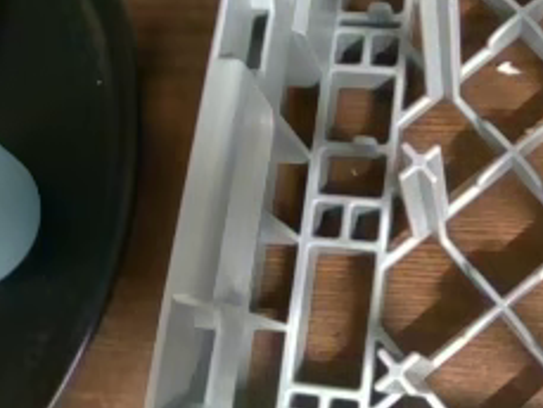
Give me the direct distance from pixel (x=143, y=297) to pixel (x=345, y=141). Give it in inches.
Roughly 3.9in in a straight line.
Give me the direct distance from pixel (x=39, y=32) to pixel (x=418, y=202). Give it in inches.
Roughly 7.9in in a straight line.
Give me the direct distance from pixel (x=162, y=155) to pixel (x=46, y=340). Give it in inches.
Roughly 3.3in in a straight line.
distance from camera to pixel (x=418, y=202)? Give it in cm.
Close to 22.7cm.
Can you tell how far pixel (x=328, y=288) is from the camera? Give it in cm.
Around 28.8cm.
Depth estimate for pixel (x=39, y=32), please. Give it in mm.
About 344mm from the camera.
